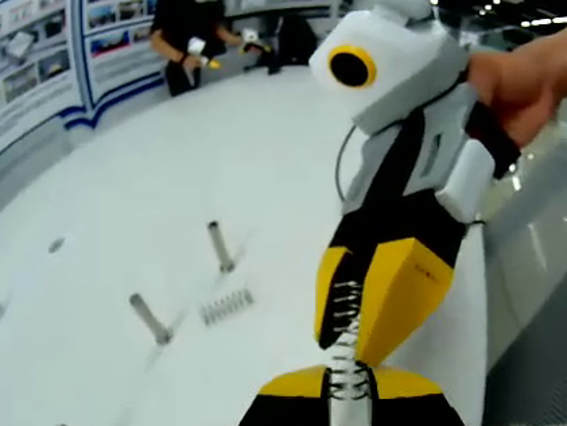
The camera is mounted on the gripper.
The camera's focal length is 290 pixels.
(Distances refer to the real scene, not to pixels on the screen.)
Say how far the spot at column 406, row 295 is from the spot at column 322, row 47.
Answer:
132 mm
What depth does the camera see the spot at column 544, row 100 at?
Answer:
124 mm
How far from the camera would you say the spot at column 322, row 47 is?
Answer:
138 mm
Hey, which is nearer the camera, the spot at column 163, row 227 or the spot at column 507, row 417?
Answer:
The spot at column 507, row 417
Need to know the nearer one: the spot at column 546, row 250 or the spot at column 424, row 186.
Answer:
The spot at column 424, row 186
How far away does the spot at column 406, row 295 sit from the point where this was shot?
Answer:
92 mm
